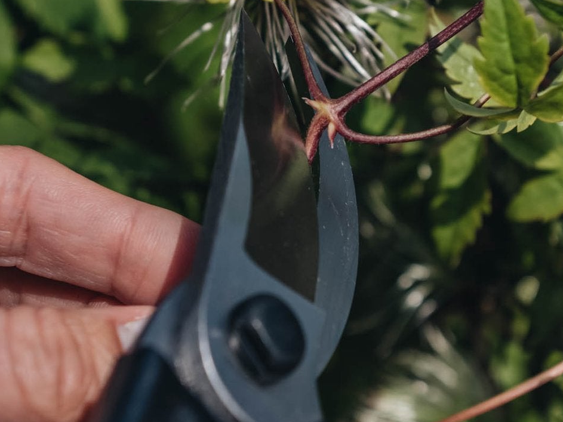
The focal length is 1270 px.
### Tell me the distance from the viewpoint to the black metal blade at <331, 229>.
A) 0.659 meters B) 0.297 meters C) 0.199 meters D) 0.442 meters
C

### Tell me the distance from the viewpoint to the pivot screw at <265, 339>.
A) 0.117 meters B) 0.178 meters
B

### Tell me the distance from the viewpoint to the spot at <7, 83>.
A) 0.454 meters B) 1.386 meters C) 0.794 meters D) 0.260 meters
D

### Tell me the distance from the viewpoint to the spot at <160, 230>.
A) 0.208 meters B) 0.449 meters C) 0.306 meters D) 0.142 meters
A

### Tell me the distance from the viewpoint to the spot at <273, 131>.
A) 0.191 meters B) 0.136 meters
A

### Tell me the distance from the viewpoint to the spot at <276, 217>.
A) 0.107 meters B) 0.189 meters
B

